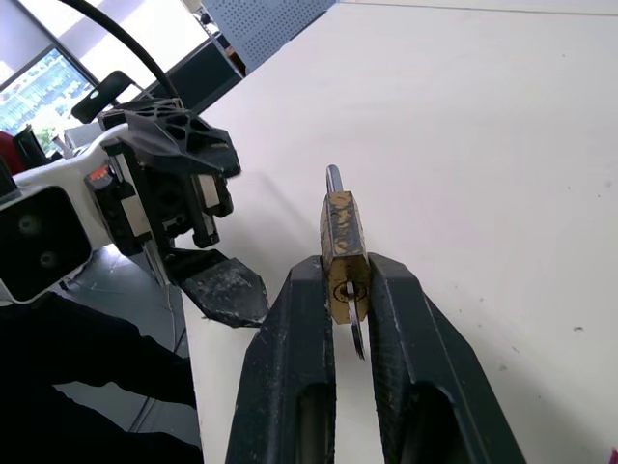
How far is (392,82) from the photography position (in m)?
0.366

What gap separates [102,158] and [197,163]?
0.054 m

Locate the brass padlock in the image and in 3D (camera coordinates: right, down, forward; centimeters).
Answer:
(344, 249), at (0.9, 0.4, 8.9)

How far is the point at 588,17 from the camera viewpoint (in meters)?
0.268

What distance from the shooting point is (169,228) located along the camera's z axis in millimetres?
191

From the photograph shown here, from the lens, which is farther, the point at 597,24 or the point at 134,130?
the point at 597,24

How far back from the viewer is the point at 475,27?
13.57 inches

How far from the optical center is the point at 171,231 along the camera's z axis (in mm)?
192

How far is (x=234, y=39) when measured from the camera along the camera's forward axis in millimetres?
1048

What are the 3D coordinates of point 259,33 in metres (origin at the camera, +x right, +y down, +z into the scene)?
(-0.124, -0.556, 1.050)

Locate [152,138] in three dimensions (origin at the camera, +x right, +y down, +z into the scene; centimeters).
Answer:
(-6.6, -4.1, 16.4)

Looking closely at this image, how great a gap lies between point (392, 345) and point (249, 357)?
0.99 inches

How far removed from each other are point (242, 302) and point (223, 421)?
0.093 meters

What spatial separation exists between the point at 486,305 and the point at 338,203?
0.386ft

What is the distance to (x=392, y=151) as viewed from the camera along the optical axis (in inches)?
11.71

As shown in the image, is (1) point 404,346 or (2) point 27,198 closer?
(1) point 404,346

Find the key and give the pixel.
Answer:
(353, 329)

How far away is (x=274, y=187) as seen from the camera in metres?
0.364

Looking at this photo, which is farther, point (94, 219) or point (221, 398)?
point (221, 398)
